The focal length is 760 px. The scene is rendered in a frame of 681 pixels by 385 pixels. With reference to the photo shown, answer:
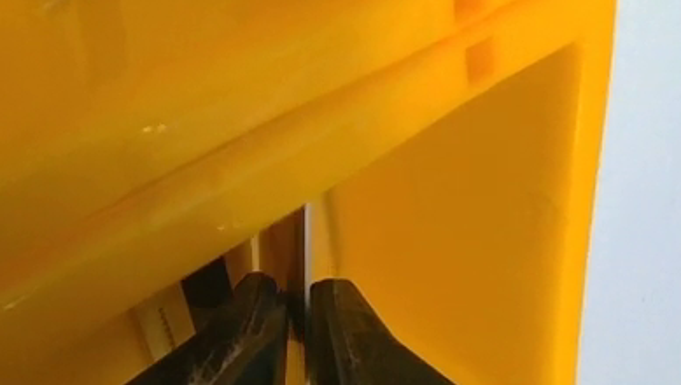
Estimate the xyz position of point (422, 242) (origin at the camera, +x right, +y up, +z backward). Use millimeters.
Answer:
(19, -12, -176)

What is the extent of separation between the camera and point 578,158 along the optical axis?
0.462 ft

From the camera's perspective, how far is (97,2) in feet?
0.347

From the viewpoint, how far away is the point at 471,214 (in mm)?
160

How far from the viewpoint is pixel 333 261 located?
206 mm

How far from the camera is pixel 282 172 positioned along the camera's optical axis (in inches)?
3.80

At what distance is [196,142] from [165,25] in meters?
0.020

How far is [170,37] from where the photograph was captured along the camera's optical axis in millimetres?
93

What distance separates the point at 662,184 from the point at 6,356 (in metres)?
0.348

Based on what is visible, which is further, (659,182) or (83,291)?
(659,182)

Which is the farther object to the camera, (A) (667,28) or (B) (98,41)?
(A) (667,28)

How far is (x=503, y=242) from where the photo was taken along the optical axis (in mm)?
158

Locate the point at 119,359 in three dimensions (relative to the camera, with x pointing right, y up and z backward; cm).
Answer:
(-4.9, -3.7, -16.5)

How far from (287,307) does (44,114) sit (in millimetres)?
60

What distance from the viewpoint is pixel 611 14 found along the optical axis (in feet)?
0.422

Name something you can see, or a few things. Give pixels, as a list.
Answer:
- thin tan-gold card [305, 235]

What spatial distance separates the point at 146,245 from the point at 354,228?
11.3 cm

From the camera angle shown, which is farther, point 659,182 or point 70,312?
point 659,182
